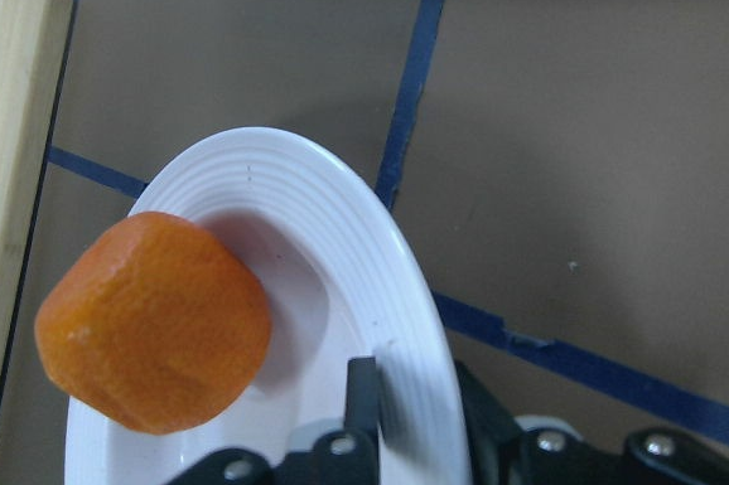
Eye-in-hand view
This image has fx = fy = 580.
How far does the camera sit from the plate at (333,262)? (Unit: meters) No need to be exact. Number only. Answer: 0.15
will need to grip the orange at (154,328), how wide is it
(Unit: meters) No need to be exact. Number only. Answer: 0.07
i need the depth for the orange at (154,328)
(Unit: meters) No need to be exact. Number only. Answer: 0.17
